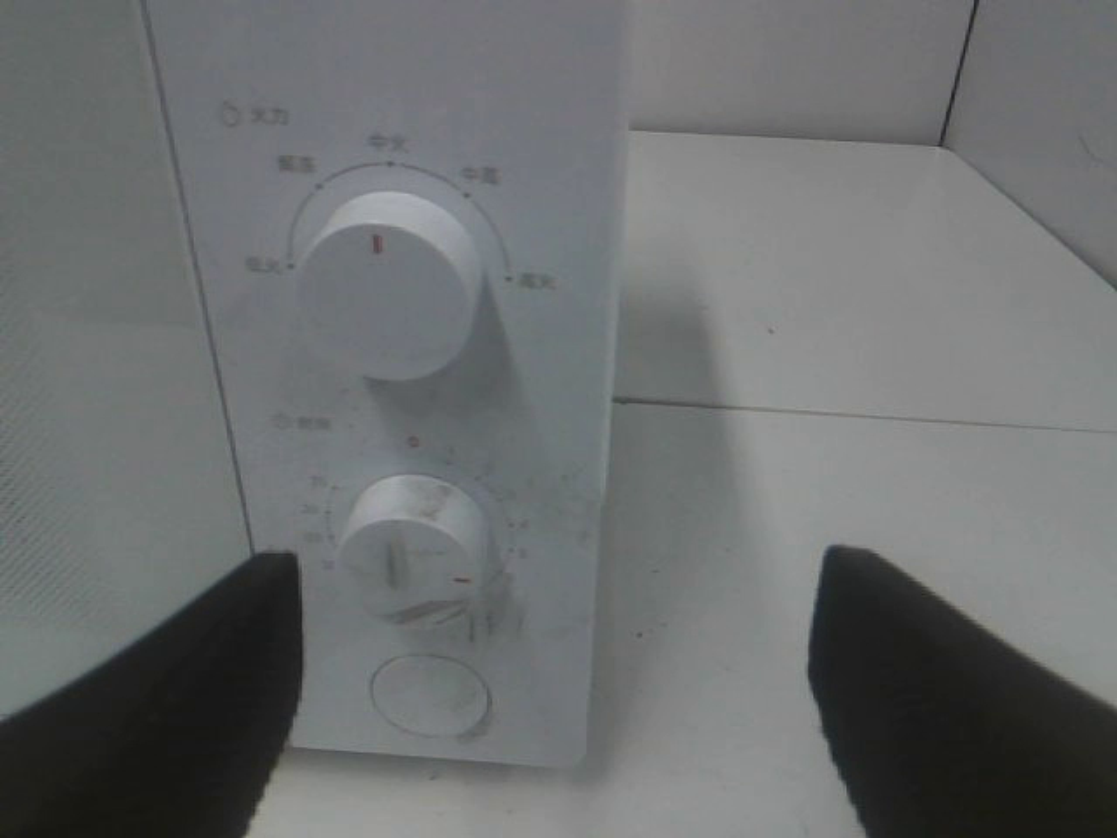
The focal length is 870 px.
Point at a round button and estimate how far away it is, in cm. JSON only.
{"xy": [430, 693], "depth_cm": 26.0}
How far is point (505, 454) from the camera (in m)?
0.215
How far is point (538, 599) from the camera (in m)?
0.239
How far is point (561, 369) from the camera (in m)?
0.203
